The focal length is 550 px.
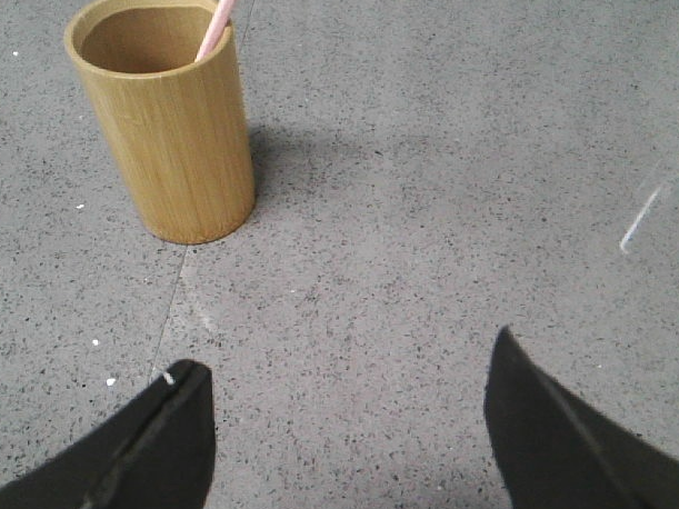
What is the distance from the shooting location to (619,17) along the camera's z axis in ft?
1.689

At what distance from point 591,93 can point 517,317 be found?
22.9cm

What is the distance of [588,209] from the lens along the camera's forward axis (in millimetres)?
379

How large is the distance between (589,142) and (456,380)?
0.227m

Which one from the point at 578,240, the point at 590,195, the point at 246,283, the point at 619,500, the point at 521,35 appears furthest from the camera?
the point at 521,35

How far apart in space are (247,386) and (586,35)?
0.431 metres

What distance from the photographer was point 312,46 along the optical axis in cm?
48.5

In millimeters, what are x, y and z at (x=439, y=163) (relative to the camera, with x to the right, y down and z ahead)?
(74, -67, 403)

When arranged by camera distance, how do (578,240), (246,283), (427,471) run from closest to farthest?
(427,471) < (246,283) < (578,240)

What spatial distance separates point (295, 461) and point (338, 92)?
0.956ft

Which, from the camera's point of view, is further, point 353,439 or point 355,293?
point 355,293

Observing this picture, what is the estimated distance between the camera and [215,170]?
311 mm

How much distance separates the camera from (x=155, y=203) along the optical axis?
1.063 feet

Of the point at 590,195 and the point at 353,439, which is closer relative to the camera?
the point at 353,439

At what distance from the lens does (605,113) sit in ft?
1.433

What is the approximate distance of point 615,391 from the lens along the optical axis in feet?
1.002

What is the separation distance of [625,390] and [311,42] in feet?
1.207

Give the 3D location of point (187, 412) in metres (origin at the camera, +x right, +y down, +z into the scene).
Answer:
(-0.027, 0.028, 0.099)

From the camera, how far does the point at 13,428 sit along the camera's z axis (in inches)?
11.41

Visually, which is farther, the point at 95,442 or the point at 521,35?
the point at 521,35

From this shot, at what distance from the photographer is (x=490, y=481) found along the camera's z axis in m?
0.278

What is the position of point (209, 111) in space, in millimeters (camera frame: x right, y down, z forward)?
(-67, -73, 279)

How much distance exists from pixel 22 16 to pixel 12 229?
0.259 m
